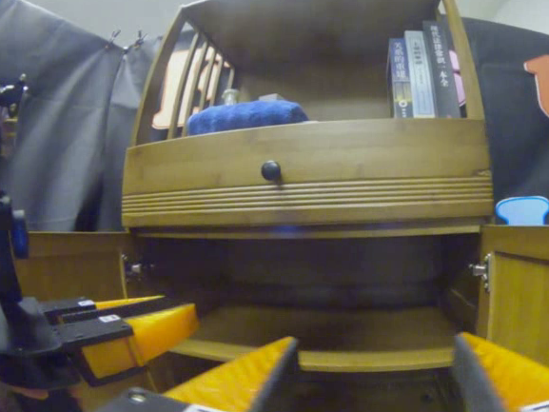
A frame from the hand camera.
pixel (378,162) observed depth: 35.9cm
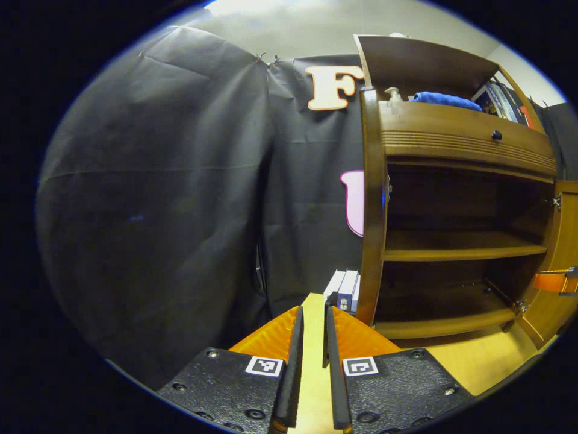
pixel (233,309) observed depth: 53.8cm
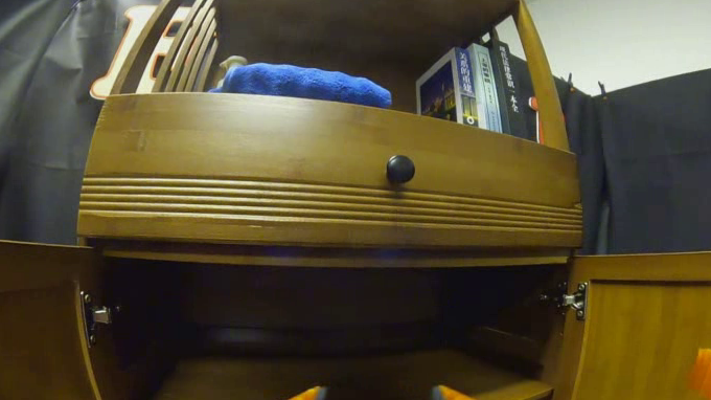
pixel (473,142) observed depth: 22.0cm
